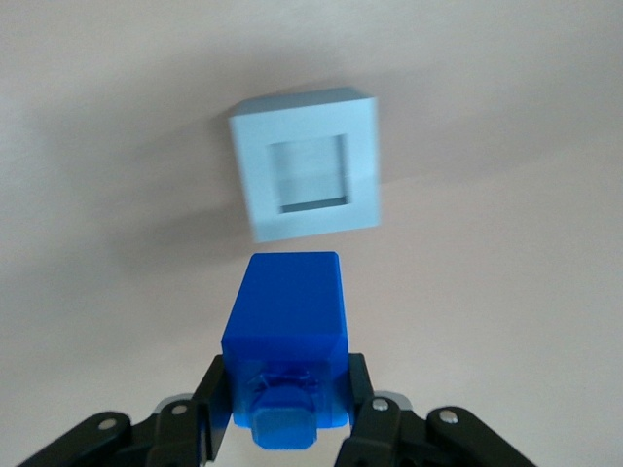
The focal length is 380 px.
> What margin of depth does the spot at pixel (74, 405) have over the spot at pixel (346, 405)?
Roughly 30.3 cm.
> What is the true 3D distance from the spot at pixel (346, 405) to the spot at pixel (535, 369)?
Roughly 46.0 cm.
> From this vantage point, how far off is the spot at pixel (117, 130)?
Roughly 30.3 cm.
> How far from the camera would you say the spot at pixel (375, 362) is?
Roughly 44.5 cm.
> Say the depth of the spot at pixel (211, 238).
Roughly 35.4 cm.
> The spot at pixel (375, 362) and the spot at pixel (211, 238): distance?
Roughly 24.3 cm.
> The spot at pixel (535, 369) nearer to the lens than the spot at pixel (494, 107)?
No.
